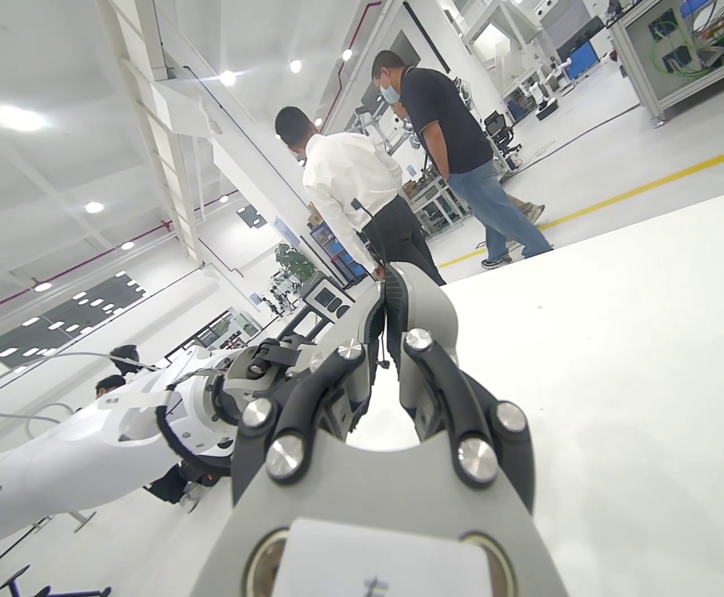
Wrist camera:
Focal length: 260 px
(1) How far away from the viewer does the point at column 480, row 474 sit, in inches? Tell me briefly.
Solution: The camera is separated from the point at column 480, row 474 by 2.2 inches.
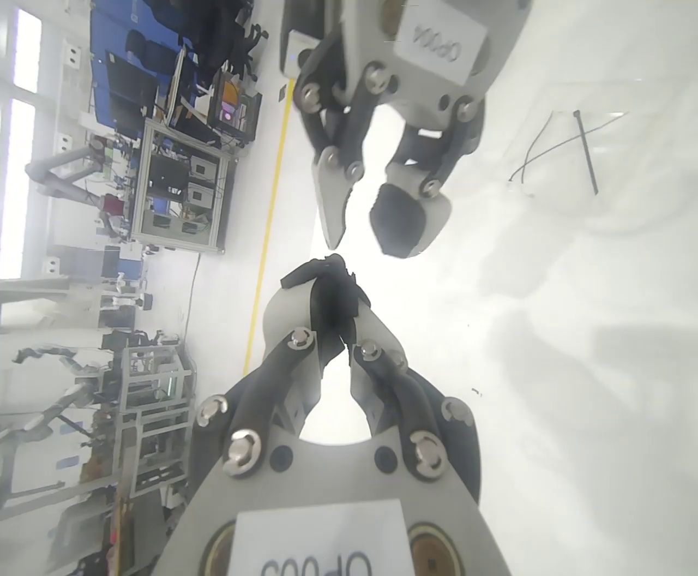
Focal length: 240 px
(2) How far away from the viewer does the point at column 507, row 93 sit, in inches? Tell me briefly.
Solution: The camera is separated from the point at column 507, row 93 by 11.5 inches.
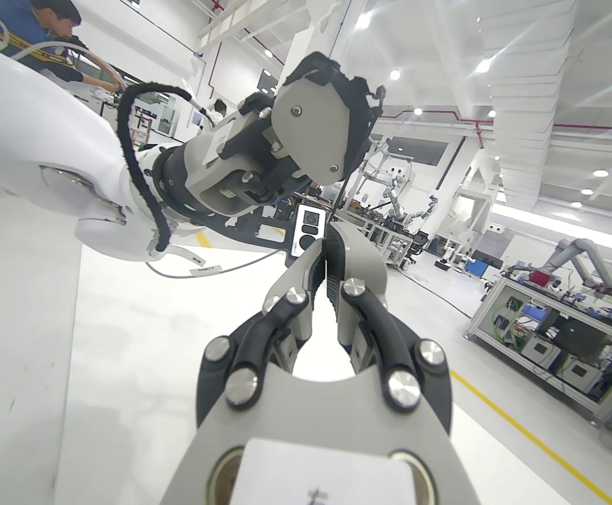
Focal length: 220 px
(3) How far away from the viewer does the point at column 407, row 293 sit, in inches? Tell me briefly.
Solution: The camera is separated from the point at column 407, row 293 by 133.4 inches.
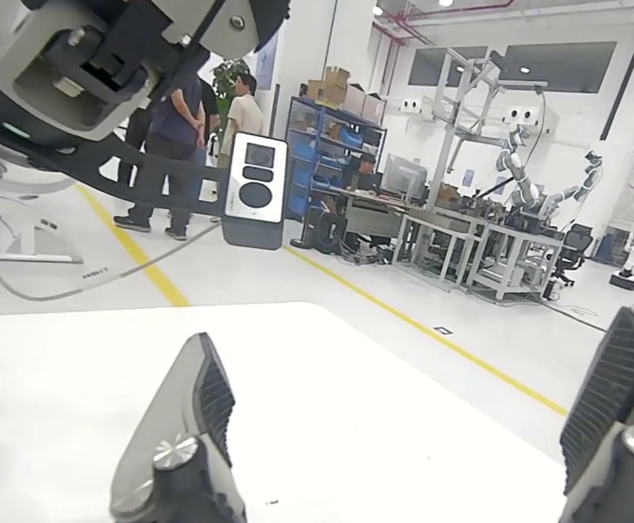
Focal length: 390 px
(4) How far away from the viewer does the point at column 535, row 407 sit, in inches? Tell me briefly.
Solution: The camera is separated from the point at column 535, row 407 by 75.4 inches.
